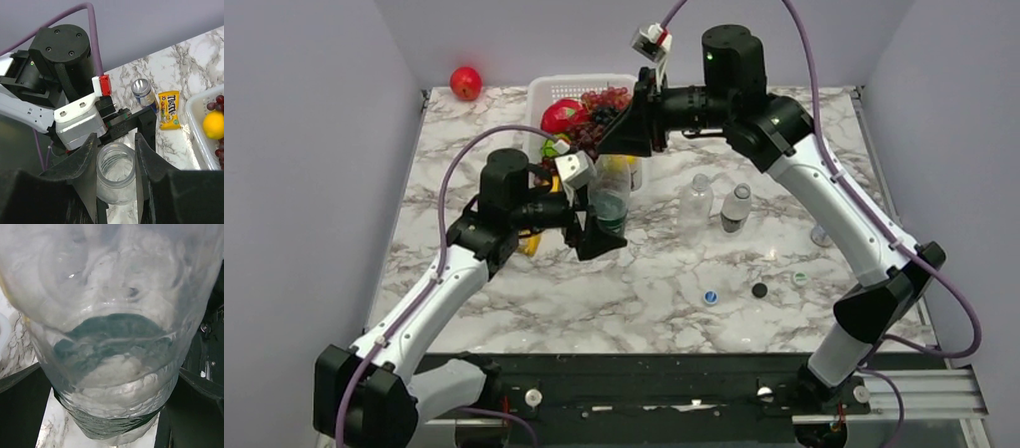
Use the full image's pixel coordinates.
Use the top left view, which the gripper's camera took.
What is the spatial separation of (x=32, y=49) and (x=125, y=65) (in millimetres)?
546

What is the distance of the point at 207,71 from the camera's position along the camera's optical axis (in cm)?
56.5

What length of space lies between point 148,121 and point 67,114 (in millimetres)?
98

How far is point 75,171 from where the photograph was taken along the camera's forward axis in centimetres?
7.7

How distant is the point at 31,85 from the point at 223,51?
592 millimetres

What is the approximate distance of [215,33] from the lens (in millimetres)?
616

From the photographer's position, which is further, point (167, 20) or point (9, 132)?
point (9, 132)

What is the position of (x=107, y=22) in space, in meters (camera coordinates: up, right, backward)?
(0.298, -0.016, -0.615)

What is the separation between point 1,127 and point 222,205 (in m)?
0.98

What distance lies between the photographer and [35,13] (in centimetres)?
56.8

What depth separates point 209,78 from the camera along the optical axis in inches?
21.76

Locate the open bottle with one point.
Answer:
(113, 175)

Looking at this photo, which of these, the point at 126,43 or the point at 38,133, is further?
the point at 38,133

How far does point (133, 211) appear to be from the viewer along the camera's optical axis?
47.3 centimetres

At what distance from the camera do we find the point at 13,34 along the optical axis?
619 millimetres

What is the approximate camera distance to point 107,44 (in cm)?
68.9

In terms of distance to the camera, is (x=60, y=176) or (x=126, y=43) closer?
(x=60, y=176)

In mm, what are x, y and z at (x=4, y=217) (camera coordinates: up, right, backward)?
(-19, -19, -34)
